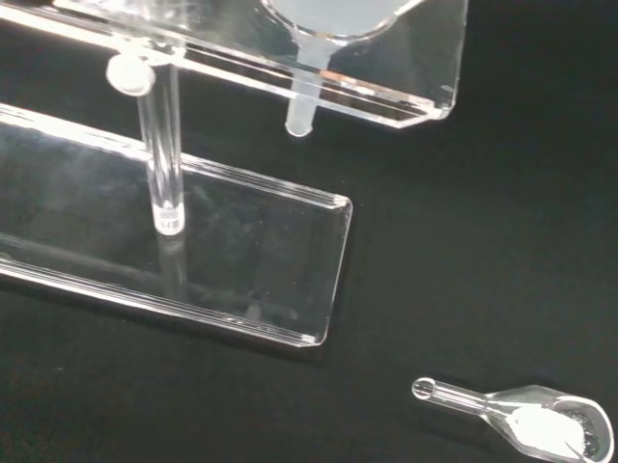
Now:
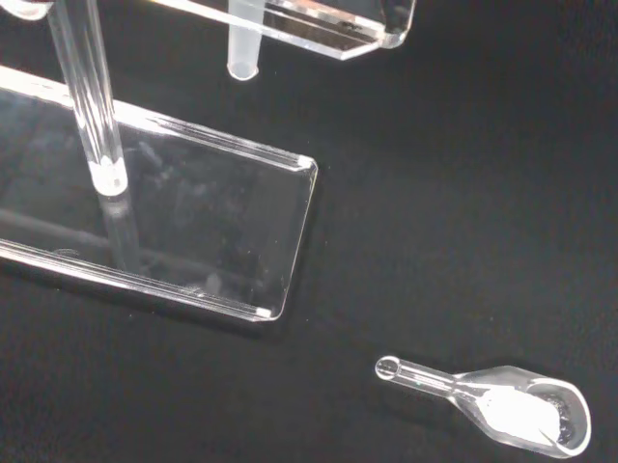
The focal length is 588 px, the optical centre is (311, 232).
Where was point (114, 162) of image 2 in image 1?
[175, 206]
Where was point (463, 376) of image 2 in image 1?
[493, 395]
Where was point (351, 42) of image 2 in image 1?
[404, 115]
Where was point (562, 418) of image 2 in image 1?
[586, 433]
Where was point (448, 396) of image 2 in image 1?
[481, 414]
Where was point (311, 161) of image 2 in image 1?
[346, 200]
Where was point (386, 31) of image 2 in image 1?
[435, 106]
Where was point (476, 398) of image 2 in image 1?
[506, 416]
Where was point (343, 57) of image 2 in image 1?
[398, 126]
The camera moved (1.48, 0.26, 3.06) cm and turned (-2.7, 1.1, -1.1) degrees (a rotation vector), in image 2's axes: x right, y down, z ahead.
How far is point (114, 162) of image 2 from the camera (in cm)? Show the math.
In image 1: (175, 206)
Lens distortion: small
With the camera's turn undone = (175, 206) rotated by (2.7, -1.1, 1.1) degrees = (163, 175)
Shift in x = 163 - 114 = 49 px
Pixels from centre = 163 - 311 = -148 px
Depth = (focal length * move right - pixels from centre * move ahead) / shift = (588 * 1.48 - (-148) * 3.06) / 49 = (870.24 - (-452.88)) / 49 = 1323.12 / 49 = 27.0 cm
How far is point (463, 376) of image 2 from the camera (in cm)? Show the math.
In image 1: (493, 395)
Lens distortion: small
With the camera's turn undone = (493, 395) rotated by (2.7, -1.1, 1.1) degrees = (476, 368)
Shift in x = 476 - 463 = 13 px
Pixels from centre = 476 - 311 = 165 px
Depth = (focal length * move right - pixels from centre * move ahead) / shift = (588 * 1.48 - 165 * 3.06) / 13 = (870.24 - 504.9) / 13 = 365.34 / 13 = 28.1 cm
